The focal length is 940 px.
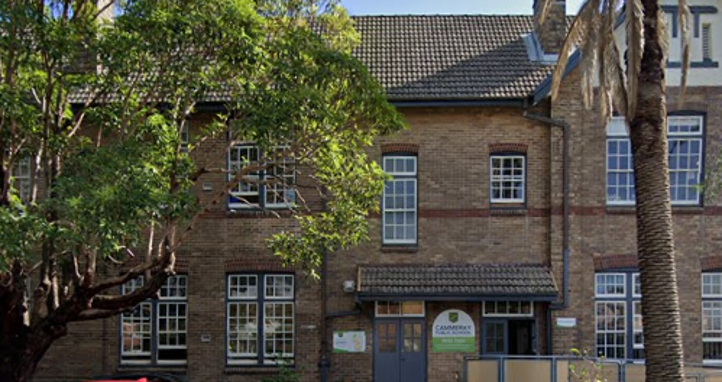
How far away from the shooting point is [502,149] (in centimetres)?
2346

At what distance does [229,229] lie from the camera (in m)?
24.0

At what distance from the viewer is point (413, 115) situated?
23.6 meters

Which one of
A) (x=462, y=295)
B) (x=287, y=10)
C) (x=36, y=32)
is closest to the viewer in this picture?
(x=36, y=32)

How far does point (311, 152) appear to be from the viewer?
18.2m

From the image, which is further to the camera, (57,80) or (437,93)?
(437,93)

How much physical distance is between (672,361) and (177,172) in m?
9.02

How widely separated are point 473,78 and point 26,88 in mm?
11186

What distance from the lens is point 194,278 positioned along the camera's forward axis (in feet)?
78.7

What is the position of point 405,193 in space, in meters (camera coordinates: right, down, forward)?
(1.13, 0.05, 23.73)

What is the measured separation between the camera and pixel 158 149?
1667 cm

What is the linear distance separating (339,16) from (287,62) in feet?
8.69

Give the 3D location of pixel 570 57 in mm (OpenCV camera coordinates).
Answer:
(5130, -3273, 22713)

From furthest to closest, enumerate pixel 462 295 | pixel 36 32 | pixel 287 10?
pixel 462 295, pixel 287 10, pixel 36 32

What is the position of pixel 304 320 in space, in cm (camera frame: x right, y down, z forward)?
(-138, 319, 2368)

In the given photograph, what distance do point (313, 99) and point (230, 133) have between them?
163 inches

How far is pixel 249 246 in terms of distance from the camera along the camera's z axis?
2386cm

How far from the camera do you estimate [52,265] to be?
1819 cm

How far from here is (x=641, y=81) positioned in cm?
1599

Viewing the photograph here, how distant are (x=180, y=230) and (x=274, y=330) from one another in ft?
11.8

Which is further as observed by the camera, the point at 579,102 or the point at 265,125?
the point at 579,102

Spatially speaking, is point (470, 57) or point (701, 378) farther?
point (470, 57)

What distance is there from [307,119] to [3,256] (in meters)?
5.40
